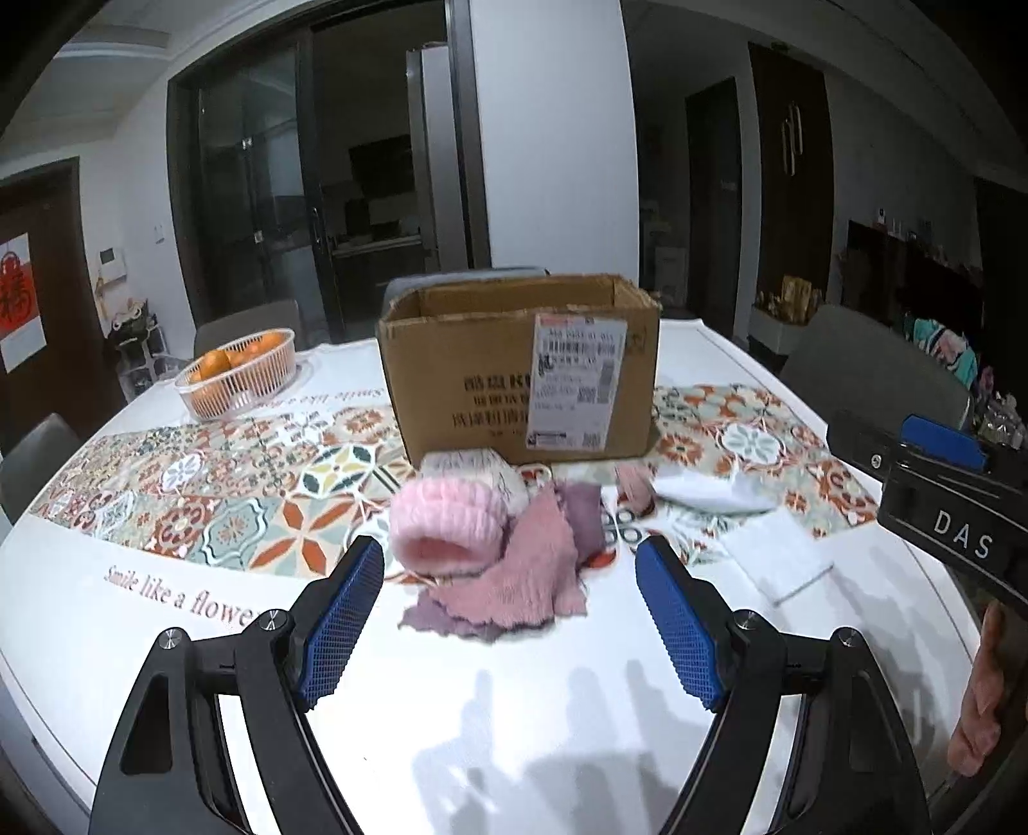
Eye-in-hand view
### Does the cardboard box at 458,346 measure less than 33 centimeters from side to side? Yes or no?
yes

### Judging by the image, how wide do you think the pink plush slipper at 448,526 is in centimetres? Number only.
7.7

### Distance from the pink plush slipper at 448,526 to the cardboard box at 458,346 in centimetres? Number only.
14.4

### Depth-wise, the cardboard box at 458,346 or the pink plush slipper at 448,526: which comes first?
pink plush slipper

